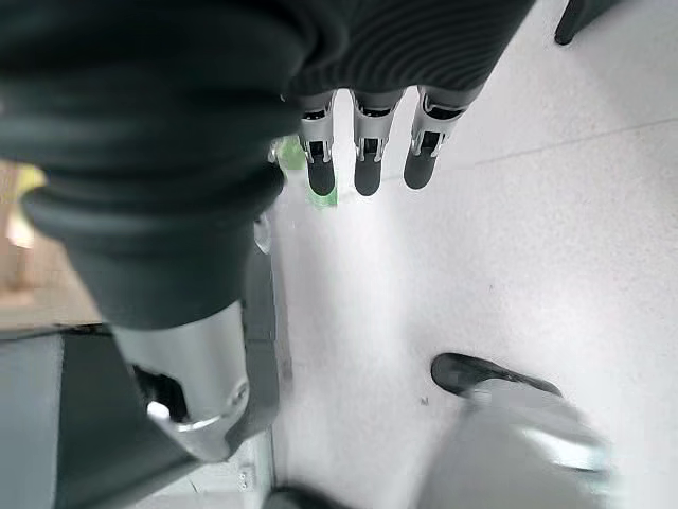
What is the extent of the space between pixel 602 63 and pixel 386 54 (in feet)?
2.332

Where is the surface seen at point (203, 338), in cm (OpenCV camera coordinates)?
(-2.5, 1.4, 6.9)

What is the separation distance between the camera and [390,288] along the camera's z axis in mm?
606

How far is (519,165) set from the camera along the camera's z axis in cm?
56.9

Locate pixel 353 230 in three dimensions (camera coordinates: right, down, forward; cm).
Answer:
(5.8, -7.7, 64.0)

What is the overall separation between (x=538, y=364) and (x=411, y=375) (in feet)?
0.614

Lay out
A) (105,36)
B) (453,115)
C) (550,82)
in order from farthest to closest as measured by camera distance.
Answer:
(550,82)
(453,115)
(105,36)

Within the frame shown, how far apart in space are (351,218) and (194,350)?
59.0 cm

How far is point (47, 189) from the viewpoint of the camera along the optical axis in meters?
0.051

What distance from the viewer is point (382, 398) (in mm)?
578

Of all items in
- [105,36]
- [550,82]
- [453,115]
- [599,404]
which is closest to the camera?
[105,36]

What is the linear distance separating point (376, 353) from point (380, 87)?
21.86 inches

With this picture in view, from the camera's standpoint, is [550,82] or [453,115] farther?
[550,82]

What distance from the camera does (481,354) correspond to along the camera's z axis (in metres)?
0.531

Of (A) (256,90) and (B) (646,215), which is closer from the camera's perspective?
(A) (256,90)

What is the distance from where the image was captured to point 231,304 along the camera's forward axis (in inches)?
2.76

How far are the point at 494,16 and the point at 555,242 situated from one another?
583mm

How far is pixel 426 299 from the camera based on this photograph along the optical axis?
0.584 metres

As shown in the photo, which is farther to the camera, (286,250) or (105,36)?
(286,250)

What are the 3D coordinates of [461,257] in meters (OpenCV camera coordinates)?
(0.240, -0.023, 0.580)

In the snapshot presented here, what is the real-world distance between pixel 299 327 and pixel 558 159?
533mm

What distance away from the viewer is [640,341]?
0.464 meters

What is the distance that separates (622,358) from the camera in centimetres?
46.4
